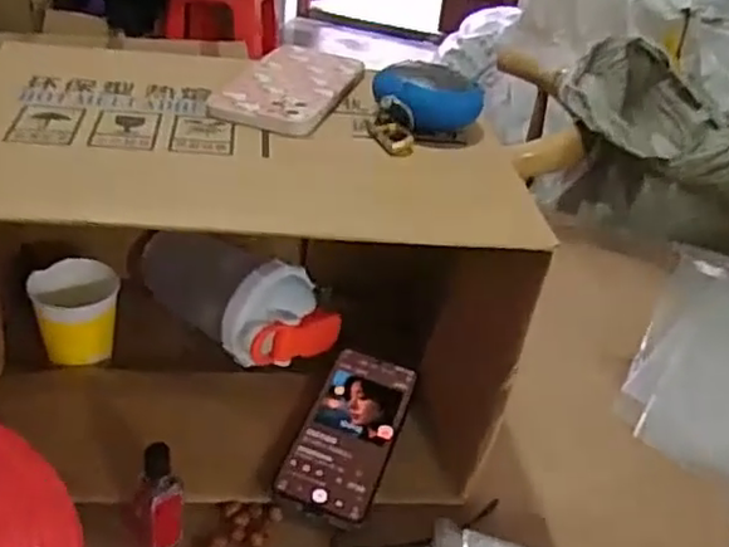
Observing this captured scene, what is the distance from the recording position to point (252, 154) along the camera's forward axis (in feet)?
1.77

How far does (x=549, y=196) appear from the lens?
1.37m

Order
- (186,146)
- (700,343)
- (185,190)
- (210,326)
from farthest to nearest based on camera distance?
(700,343) → (210,326) → (186,146) → (185,190)

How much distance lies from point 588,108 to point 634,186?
128 mm

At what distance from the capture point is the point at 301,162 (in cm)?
53.6

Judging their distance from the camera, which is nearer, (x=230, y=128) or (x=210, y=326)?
(x=230, y=128)

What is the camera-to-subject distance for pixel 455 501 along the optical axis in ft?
2.00

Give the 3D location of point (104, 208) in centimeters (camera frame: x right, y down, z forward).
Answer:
(-15.0, -3.8, 45.1)

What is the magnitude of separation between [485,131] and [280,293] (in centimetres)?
22.5

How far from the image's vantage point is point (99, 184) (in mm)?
481

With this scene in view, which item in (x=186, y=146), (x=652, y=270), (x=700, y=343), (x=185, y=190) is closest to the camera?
(x=185, y=190)

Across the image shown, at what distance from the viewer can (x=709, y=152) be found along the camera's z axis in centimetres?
105.0

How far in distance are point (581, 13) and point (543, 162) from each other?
5.137 ft

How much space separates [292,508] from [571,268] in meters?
0.54

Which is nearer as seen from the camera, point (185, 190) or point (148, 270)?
point (185, 190)

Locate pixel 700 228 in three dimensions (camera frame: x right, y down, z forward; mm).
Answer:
(465, -63, 1100)

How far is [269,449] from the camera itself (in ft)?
2.02

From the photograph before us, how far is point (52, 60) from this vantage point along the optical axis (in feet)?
2.11

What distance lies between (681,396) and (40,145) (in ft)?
1.99

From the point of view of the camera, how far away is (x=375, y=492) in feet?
1.97

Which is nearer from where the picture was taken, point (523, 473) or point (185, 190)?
point (185, 190)

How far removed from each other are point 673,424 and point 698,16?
212.0 cm

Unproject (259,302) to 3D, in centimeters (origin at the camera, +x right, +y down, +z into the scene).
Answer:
(-9.0, 2.5, 66.7)
